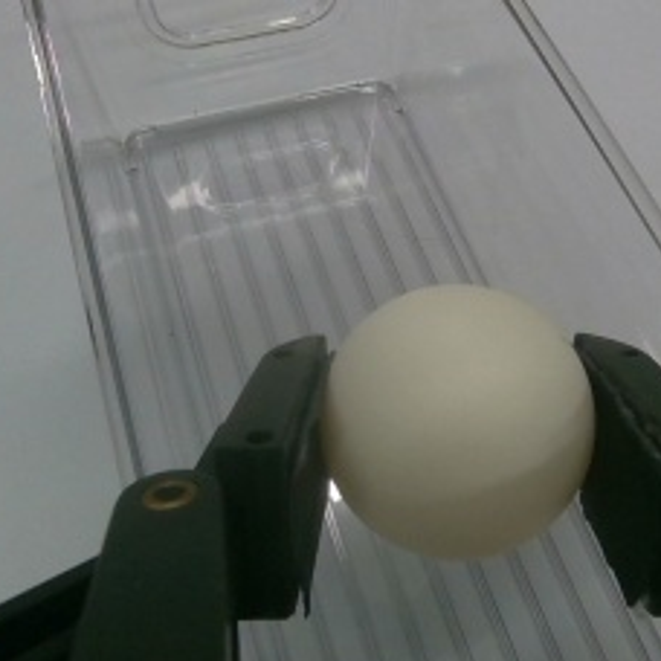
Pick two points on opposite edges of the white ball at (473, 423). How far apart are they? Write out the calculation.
Actual size ≈ 3.7 cm
Edges: (323, 423), (592, 423)
Size in pixels = 592 - 323 = 269 px
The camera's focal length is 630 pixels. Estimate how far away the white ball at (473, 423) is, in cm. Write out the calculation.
Distance from the camera = focal length · actual size / size in pixels = 630 · 3.7 / 269 = 8.7 cm
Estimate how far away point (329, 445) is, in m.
0.09
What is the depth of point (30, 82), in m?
0.21
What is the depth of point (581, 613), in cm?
15.6
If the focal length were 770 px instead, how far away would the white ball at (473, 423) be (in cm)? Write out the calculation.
Distance from the camera = focal length · actual size / size in pixels = 770 · 3.7 / 269 = 10.6 cm
